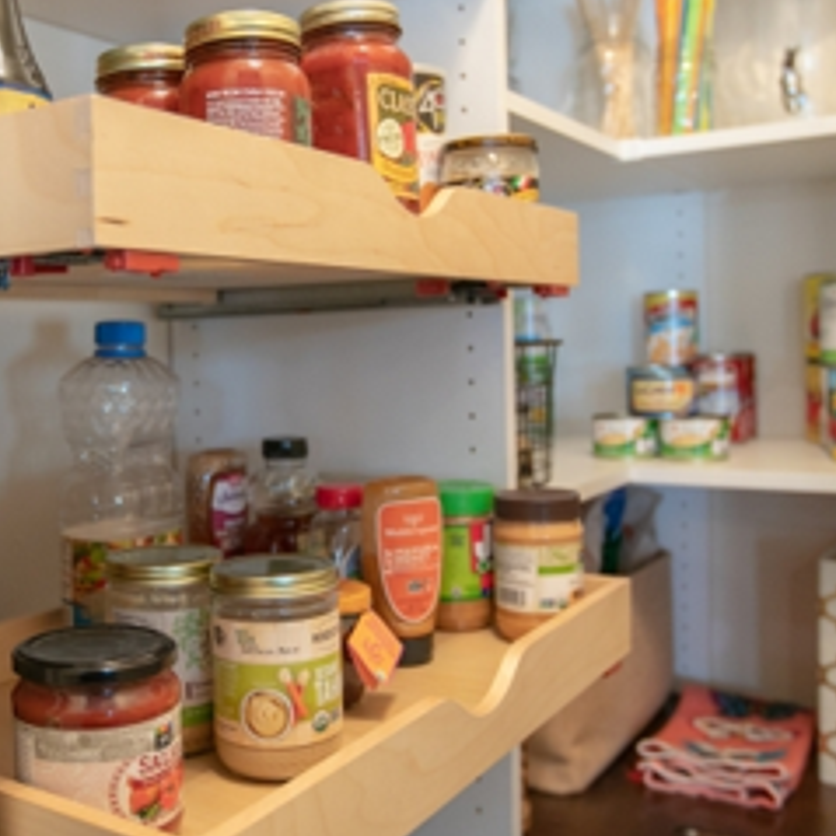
**Question:** How far back from the lens is the plastic water bottle seen at (117, 463)?
**Answer:** That's 1077 mm.

**Question:** Can I get the width of the plastic water bottle seen at (117, 463)?
**Answer:** Close to 86 mm.

